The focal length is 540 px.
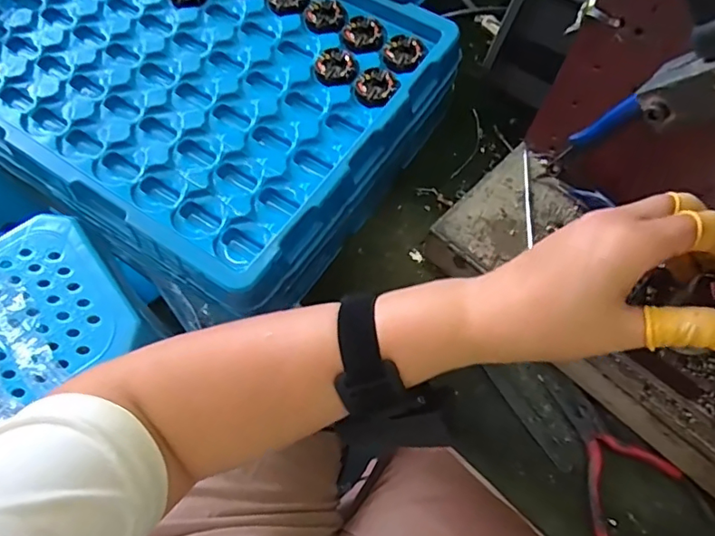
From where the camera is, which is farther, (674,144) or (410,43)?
(410,43)

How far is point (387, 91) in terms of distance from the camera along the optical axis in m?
0.403

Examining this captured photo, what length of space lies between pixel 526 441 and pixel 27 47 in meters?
0.492

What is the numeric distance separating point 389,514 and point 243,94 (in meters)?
0.381

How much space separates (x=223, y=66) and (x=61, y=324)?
18.79 inches

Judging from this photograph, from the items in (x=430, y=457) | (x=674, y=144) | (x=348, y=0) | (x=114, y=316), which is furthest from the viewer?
(x=114, y=316)

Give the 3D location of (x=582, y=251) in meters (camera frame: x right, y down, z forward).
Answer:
(0.107, -0.007, 0.261)

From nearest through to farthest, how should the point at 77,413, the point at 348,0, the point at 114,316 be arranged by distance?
the point at 77,413
the point at 348,0
the point at 114,316

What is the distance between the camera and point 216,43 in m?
0.433

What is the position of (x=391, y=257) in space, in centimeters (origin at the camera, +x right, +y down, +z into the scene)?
(2.5, -0.7, 41.5)

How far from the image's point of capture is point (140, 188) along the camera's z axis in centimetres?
37.7

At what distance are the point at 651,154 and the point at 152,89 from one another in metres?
0.350

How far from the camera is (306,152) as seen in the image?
0.389 m

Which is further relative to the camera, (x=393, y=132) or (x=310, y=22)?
(x=310, y=22)

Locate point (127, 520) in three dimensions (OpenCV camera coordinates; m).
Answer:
(-0.110, 0.120, 0.246)

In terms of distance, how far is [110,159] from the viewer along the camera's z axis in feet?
1.280

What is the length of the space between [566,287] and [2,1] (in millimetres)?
505

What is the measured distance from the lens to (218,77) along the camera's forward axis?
16.45 inches

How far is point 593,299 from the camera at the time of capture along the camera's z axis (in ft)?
0.844

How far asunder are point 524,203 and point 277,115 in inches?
7.43

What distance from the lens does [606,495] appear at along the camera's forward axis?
0.342 metres

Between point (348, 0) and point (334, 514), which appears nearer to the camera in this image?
point (348, 0)

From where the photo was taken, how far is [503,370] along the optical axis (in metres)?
0.376
